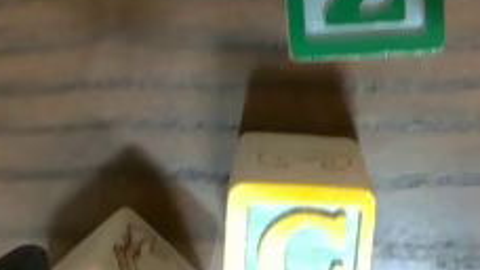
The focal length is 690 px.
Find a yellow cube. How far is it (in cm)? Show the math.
Location: (300, 195)
Opposite edges: (226, 225), (370, 234)
Apparent span = sqrt((370 - 226)^2 + (234 - 225)^2) = 144 px
Physical span ≈ 2.9 cm
Distance from the camera = focal length * physical span / apparent span = 690 * 2.9 / 144 = 13.9 cm
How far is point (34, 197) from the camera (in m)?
0.16
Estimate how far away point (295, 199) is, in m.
0.14
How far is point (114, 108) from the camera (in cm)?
16.1
